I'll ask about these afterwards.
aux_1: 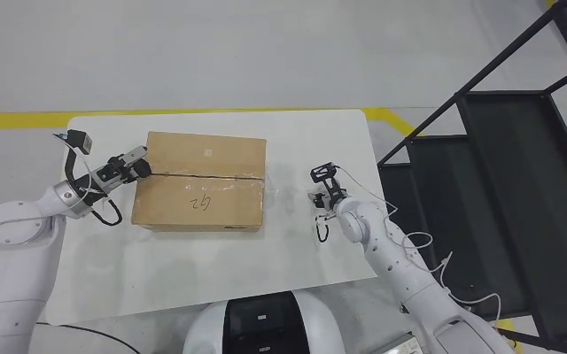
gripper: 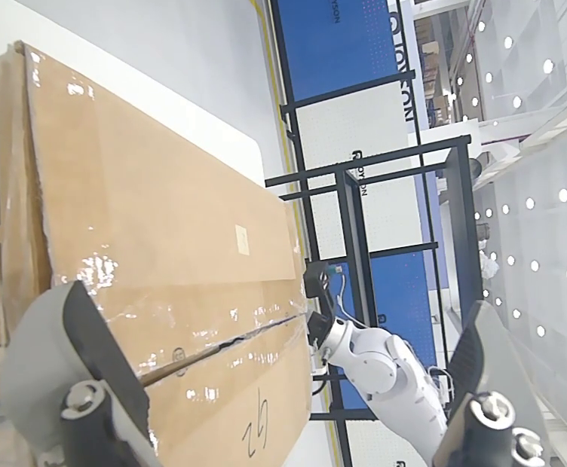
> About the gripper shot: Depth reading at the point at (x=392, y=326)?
3.11 m.
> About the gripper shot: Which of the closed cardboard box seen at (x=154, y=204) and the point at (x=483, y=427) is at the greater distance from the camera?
The closed cardboard box seen at (x=154, y=204).
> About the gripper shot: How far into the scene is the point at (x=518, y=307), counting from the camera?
5.45 m.
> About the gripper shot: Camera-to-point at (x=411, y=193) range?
3.07 m.
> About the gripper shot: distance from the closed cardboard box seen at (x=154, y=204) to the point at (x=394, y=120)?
3.22 m.
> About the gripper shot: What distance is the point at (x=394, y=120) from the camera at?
3.10 m.
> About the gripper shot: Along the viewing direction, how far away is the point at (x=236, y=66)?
2.55 m.
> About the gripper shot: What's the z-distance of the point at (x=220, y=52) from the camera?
2.33 m.
